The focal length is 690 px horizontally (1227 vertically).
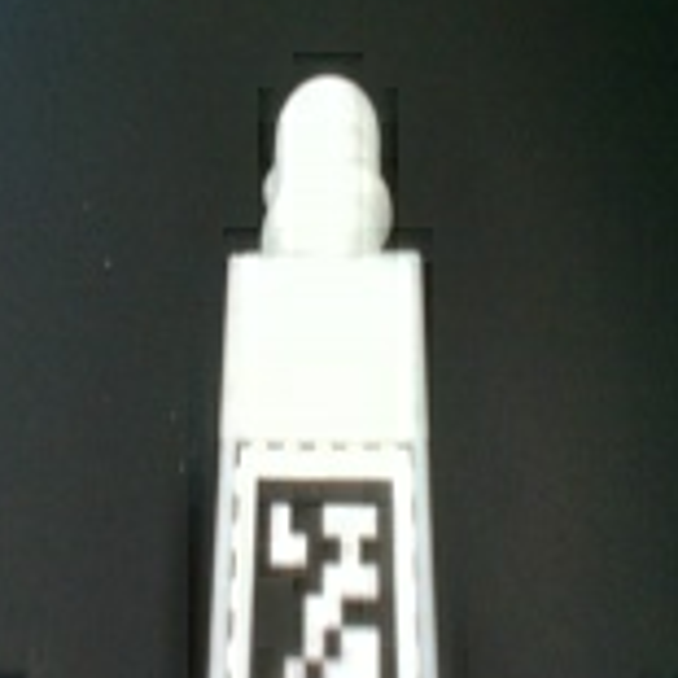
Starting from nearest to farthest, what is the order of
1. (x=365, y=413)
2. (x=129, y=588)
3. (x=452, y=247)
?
(x=365, y=413)
(x=129, y=588)
(x=452, y=247)

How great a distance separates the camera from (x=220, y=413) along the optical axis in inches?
5.35

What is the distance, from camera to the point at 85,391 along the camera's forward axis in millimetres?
137

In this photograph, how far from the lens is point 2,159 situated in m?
0.154

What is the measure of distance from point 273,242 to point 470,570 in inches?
1.93

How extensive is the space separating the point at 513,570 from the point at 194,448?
0.061m

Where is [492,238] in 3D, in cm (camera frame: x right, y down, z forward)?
(3.2, -1.2, 14.8)

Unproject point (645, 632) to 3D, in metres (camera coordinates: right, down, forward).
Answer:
(0.053, 0.029, 0.124)

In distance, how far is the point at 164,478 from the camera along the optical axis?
0.132 m

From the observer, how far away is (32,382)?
13.8cm

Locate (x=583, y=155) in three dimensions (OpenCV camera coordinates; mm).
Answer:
(53, -22, 154)

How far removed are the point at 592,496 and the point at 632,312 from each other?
0.083 ft

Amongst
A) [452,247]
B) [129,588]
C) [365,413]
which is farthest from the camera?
[452,247]

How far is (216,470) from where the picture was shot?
0.434 feet

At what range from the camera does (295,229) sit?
0.390 feet

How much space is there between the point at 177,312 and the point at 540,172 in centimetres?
8.0

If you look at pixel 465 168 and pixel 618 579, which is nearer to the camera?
pixel 618 579

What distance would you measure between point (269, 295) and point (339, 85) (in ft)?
0.109

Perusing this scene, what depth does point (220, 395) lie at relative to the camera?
5.40 inches

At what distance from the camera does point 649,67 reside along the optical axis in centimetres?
16.1

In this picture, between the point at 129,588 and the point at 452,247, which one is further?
the point at 452,247

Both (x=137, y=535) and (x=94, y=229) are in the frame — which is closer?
(x=137, y=535)

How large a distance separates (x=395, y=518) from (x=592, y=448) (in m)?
0.055
